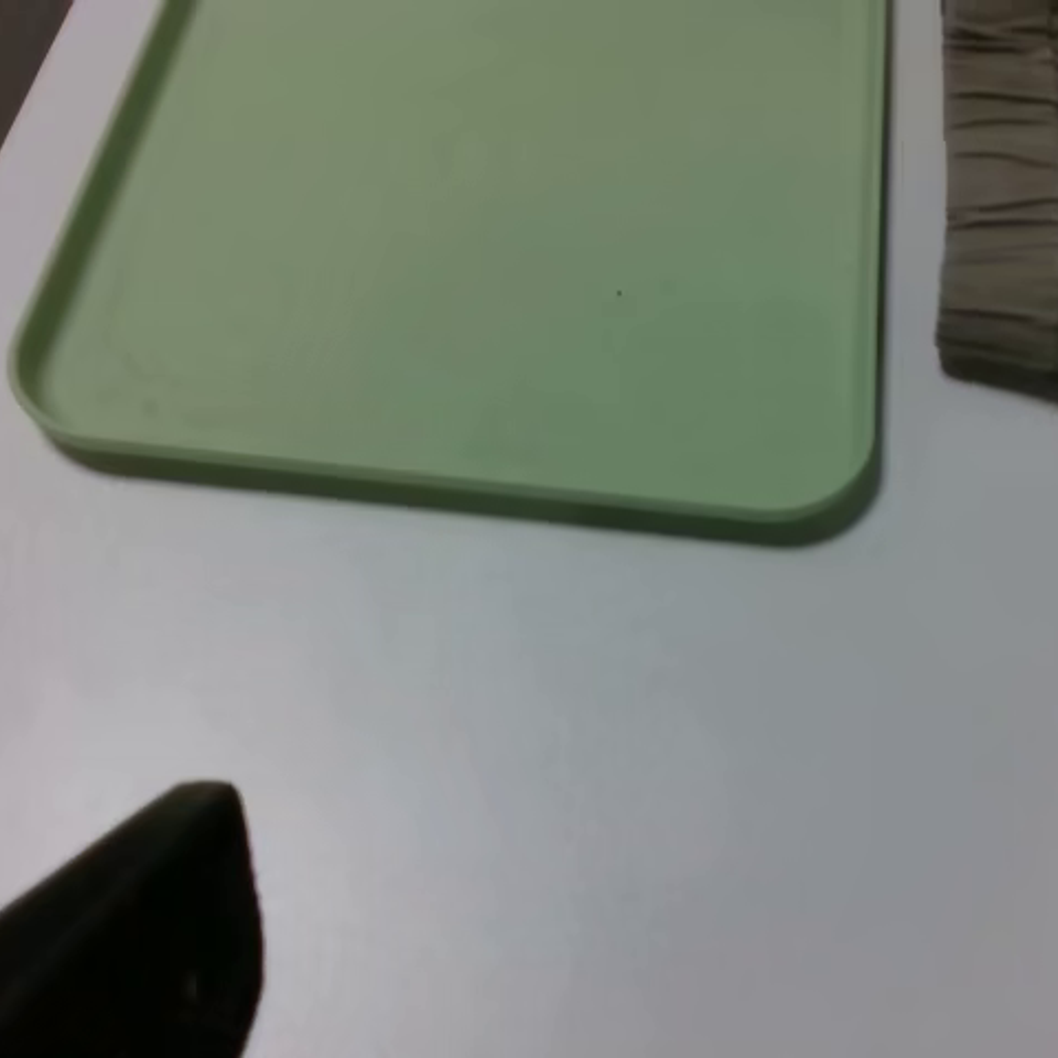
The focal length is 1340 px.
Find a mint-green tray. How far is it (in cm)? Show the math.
Position in the image: (541, 254)
Endpoints: (61, 246), (878, 267)
Apparent size = √((878 - 61)² + (267 - 246)²) = 817 px
Actual size ≈ 26.8 cm
Depth = focal length · actual size / apparent size = 1340 · 26.8 / 817 = 44.0 cm
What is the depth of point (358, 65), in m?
0.49
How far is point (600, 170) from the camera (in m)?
0.47
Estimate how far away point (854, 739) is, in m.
0.37
